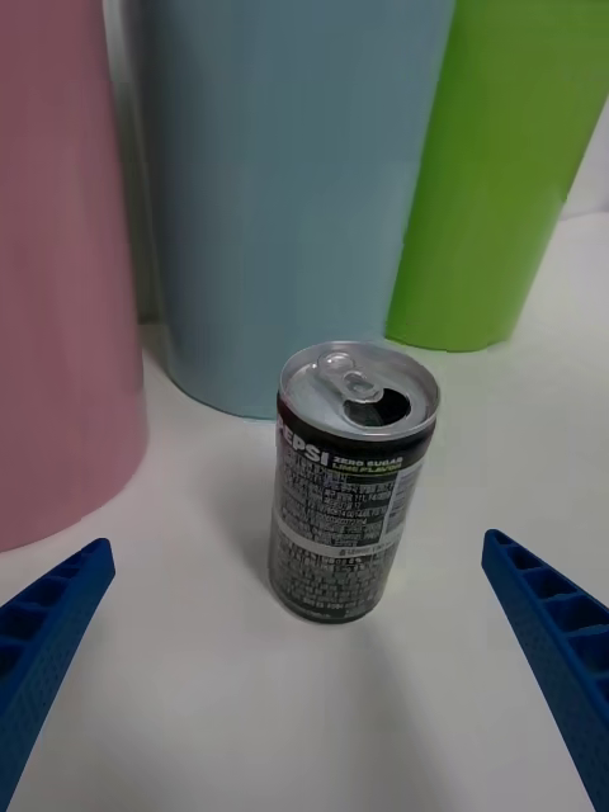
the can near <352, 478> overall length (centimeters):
11.2
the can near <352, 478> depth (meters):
0.152
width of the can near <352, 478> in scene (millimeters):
48
